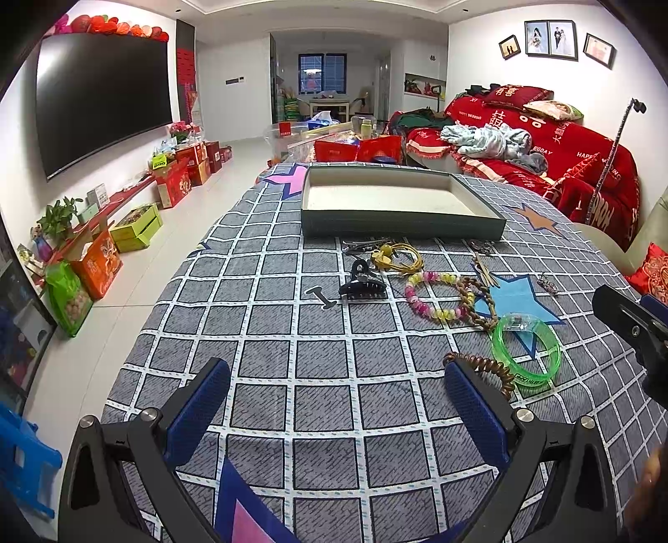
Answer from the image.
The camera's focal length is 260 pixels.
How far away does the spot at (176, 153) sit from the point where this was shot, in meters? 1.92 meters.
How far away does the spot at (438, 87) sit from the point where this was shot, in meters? 3.42 meters.
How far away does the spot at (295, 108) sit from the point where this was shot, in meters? 4.81 meters.
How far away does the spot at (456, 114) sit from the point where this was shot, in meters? 2.25 meters.
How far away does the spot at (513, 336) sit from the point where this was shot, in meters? 0.20 meters.
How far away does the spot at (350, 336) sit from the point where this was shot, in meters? 0.20 meters.
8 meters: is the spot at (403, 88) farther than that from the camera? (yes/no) No.
